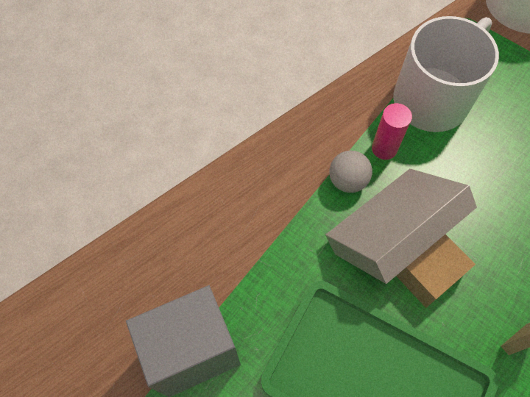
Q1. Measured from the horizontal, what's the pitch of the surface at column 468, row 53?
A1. 90°.

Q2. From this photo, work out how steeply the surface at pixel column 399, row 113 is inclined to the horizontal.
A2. 0°.

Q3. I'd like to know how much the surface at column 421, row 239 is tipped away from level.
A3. 47°.

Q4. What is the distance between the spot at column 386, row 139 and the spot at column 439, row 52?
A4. 12 centimetres.

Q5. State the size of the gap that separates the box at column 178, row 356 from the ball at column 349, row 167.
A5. 16 centimetres.

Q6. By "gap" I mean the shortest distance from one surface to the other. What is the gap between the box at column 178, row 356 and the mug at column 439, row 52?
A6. 27 centimetres.

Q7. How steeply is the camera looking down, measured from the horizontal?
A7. 66°.

